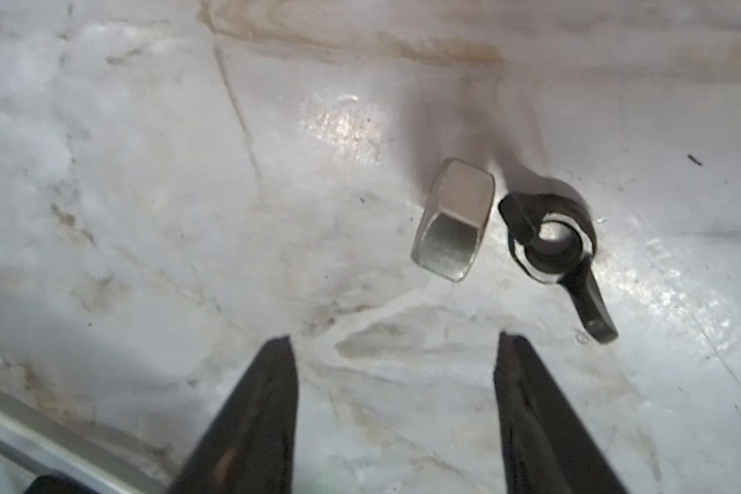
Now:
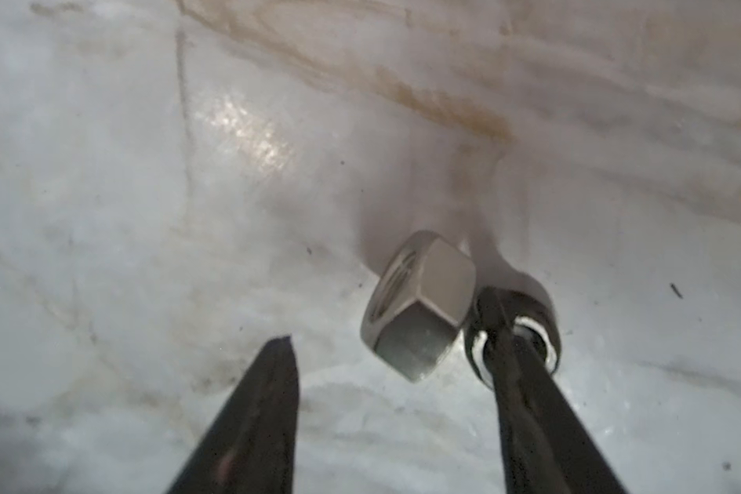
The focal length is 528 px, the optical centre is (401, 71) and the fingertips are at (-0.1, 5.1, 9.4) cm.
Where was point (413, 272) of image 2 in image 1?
[438, 192]
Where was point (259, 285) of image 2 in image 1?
[330, 238]
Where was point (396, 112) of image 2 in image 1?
[401, 65]
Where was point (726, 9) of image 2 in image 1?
out of view
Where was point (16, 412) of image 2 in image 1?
[179, 378]
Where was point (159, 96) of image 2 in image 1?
[215, 103]
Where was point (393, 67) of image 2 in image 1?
[388, 28]
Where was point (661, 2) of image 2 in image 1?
out of view
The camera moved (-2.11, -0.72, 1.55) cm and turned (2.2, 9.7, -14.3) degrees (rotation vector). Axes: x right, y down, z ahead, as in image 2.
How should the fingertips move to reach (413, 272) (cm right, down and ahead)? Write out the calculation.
Same point in image 1: (438, 192)
Lens distortion: small
With the camera's turn undone = (438, 192) rotated by (-2.2, -9.7, 14.3) degrees = (315, 209)
Disparity in x = 315 - 413 = -98 px
Pixels from centre = 315 - 401 = -86 px
Depth = (focal length · move right - pixels from centre · move ahead) / disparity = (528 · (-2.11) - (-86) · 1.55) / (-98) = (-1114.08 - (-133.3)) / (-98) = -980.78 / (-98) = 10.0 cm
Right of the camera ≈ 0.2 cm
Down from the camera ≈ 3.5 cm
From the fingertips = (right, down, depth) - fingertips = (0.2, 3.5, 10.0) - (-0.1, 5.1, 9.4) = (0.3, -1.6, 0.6) cm
Between the fingers? maybe
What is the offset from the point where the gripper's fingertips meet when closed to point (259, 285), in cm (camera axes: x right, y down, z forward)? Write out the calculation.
Same point in image 1: (330, 238)
Lens distortion: small
With the camera's turn undone = (330, 238) rotated by (-2.2, -9.7, 14.3) degrees = (191, 233)
Disparity in x = 191 - 259 = -68 px
Pixels from centre = 191 - 401 = -210 px
Depth = (focal length · move right - pixels from centre · move ahead) / disparity = (528 · (-2.11) - (-210) · 1.55) / (-68) = (-1114.08 - (-325.5)) / (-68) = -788.58 / (-68) = 11.6 cm
Right of the camera ≈ -3.1 cm
Down from the camera ≈ 4.4 cm
From the fingertips = (right, down, depth) - fingertips = (-3.1, 4.4, 11.6) - (-0.1, 5.1, 9.4) = (-3.0, -0.7, 2.2) cm
Between the fingers? no
